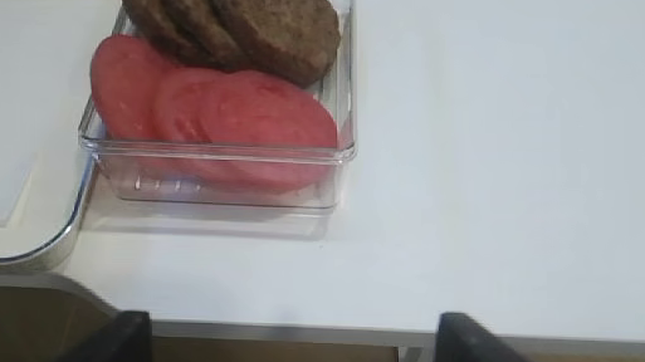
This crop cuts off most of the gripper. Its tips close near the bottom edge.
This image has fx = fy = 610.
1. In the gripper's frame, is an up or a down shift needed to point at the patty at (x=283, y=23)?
up
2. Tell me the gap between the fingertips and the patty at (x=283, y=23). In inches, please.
11.0
